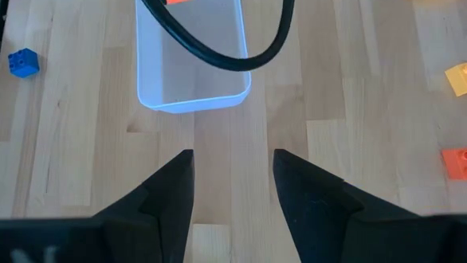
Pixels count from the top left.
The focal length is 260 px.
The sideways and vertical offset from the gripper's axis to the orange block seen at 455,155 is 24.7 centimetres right and 7.7 centimetres down.
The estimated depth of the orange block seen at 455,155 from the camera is 27.5 centimetres.
